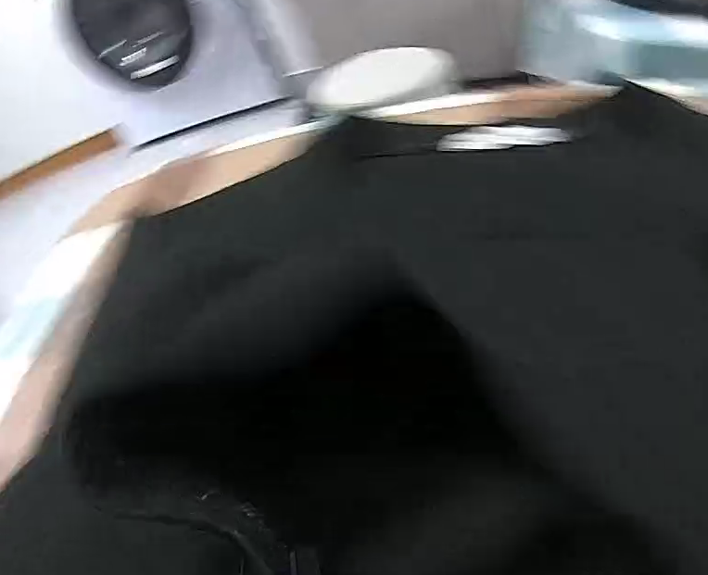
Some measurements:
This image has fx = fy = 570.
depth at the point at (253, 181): 33 cm
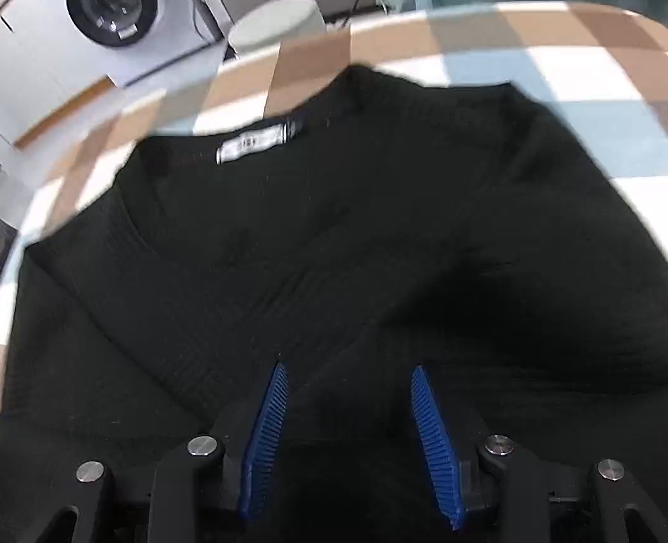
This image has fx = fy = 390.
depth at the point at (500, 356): 13 cm
